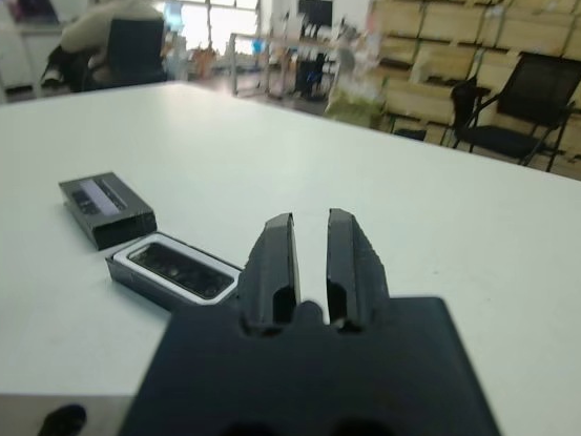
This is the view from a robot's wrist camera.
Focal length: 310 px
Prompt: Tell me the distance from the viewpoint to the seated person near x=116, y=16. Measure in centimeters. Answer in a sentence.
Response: In camera coordinates, the seated person near x=116, y=16 has a depth of 174 centimeters.

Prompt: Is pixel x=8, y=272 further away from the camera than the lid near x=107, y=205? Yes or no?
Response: No.

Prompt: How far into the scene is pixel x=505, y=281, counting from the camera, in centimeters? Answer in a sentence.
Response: Looking through the camera, pixel x=505, y=281 is about 27 centimeters away.

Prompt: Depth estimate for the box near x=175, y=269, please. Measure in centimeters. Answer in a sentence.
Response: The distance between the camera and the box near x=175, y=269 comes out to 24 centimeters.

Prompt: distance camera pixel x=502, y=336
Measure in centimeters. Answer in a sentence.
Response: The camera sees pixel x=502, y=336 at a depth of 22 centimeters.

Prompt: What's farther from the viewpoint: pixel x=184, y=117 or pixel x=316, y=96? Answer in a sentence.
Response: Of pixel x=184, y=117 and pixel x=316, y=96, the camera is farther from pixel x=316, y=96.

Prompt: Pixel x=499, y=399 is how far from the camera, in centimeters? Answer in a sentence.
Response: Pixel x=499, y=399 sits 18 centimeters from the camera.

